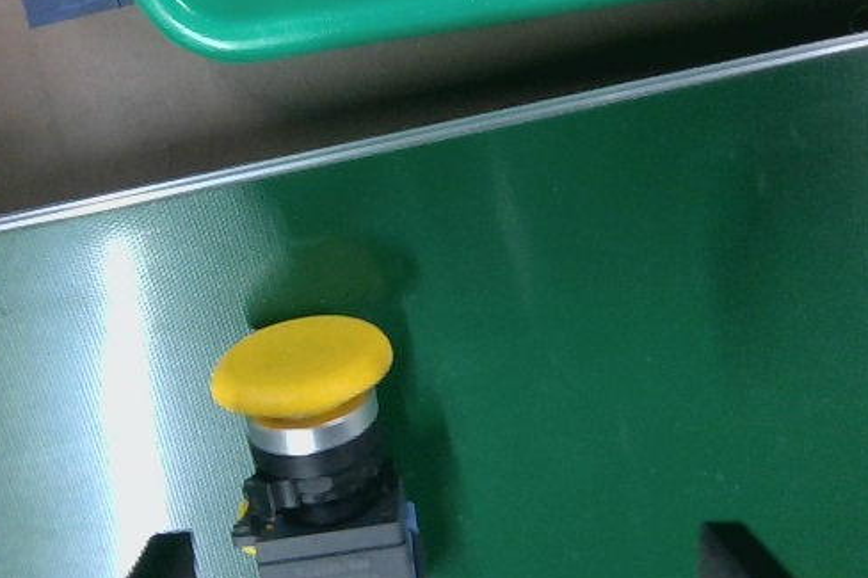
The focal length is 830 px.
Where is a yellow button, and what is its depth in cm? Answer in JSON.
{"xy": [303, 367], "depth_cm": 17.2}
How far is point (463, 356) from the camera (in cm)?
19.6
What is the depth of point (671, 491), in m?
0.20
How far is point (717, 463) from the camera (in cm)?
20.4
